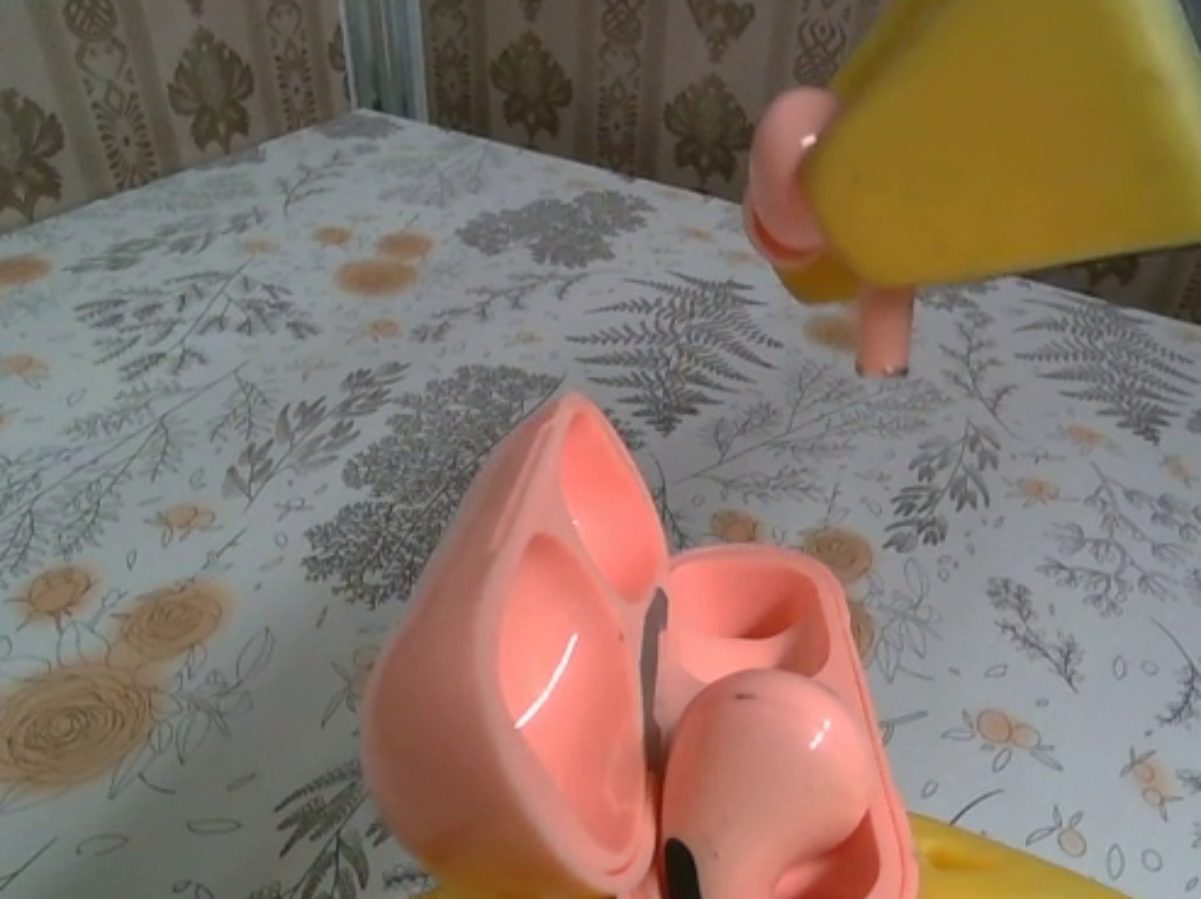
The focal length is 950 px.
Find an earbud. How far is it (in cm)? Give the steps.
Position in the image: (768, 778)
Endpoints: (664, 781), (853, 828)
Apparent size = sqrt((853 - 664)^2 + (828 - 781)^2) = 195 px
Physical size: about 1.4 cm
Depth = focal length * physical size / apparent size = 950 * 1.4 / 195 = 6.8 cm
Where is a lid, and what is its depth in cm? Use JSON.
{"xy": [507, 736], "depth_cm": 5.2}
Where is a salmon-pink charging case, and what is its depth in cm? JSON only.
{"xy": [546, 661], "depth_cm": 6.6}
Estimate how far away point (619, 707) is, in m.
0.072
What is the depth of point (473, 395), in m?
0.405
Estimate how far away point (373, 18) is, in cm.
67.8
